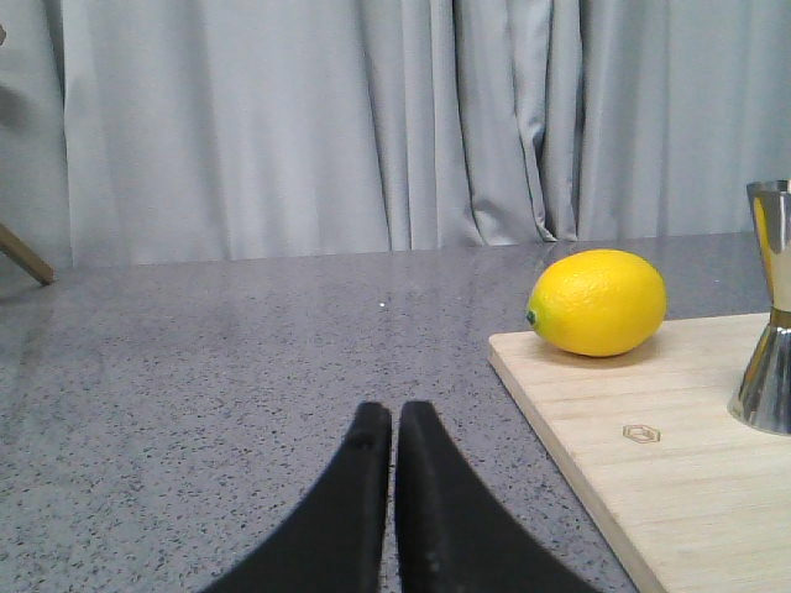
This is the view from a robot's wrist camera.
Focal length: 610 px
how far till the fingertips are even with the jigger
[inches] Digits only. 6.1
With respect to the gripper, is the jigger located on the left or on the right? right
